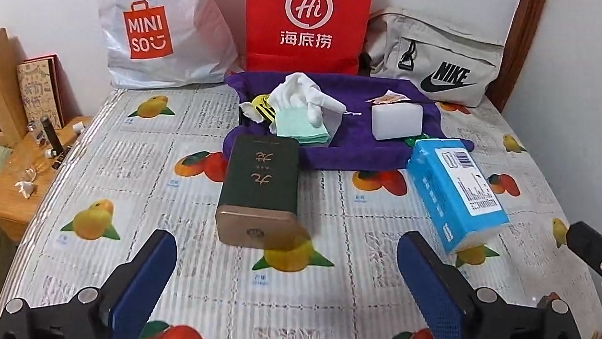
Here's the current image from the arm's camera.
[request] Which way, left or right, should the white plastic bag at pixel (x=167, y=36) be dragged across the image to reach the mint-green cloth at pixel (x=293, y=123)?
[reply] right
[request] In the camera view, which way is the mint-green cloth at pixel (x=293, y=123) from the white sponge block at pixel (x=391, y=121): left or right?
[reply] left
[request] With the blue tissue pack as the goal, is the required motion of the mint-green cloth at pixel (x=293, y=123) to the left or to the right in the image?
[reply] right
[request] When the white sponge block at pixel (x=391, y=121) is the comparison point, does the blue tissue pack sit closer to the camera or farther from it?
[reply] closer
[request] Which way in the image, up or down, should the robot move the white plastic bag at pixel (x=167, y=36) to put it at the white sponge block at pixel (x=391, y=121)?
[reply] down
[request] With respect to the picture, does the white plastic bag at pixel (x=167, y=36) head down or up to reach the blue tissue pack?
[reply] down
